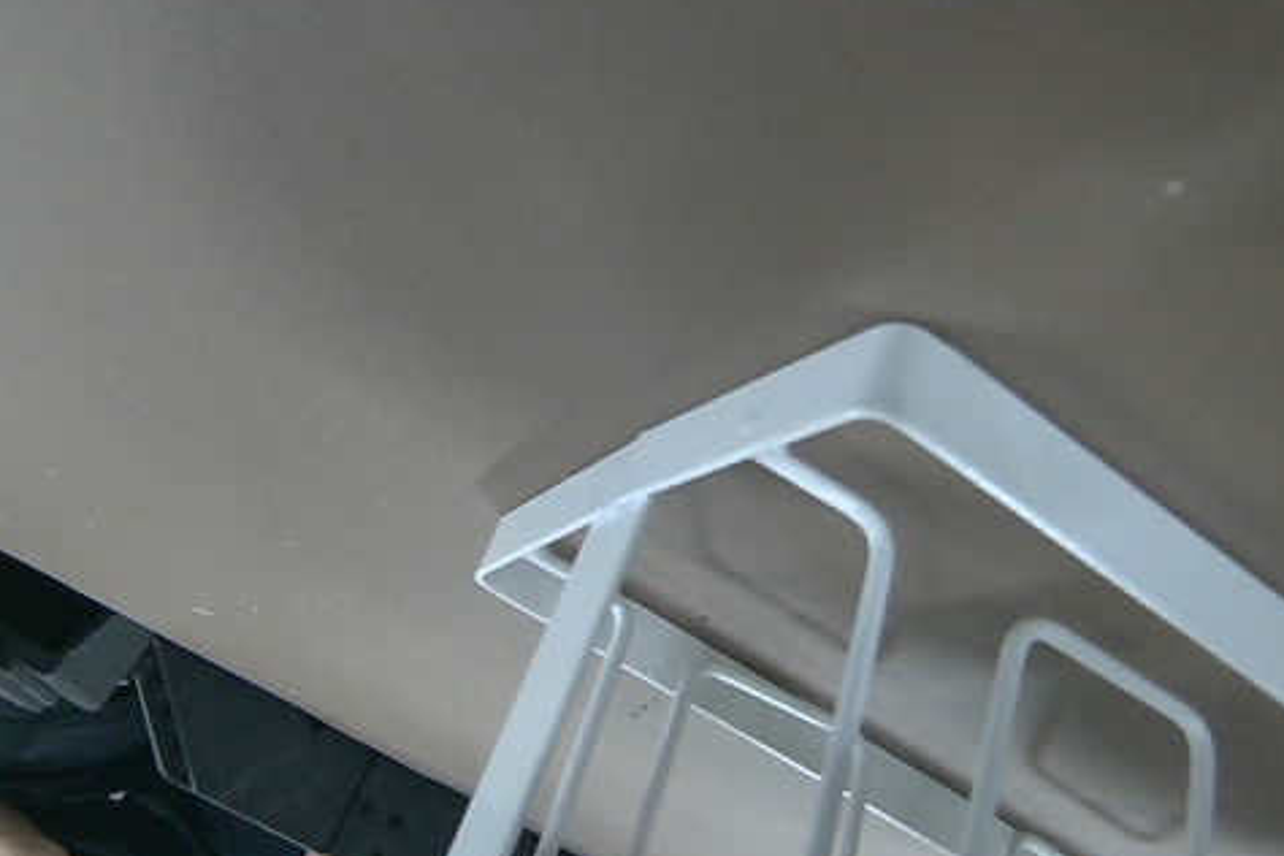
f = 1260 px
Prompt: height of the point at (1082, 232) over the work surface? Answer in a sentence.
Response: It's 0.0 centimeters up.

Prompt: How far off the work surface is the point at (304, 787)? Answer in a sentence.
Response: It's 2.3 centimeters up.

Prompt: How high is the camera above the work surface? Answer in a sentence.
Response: The camera is at 9.4 centimeters.

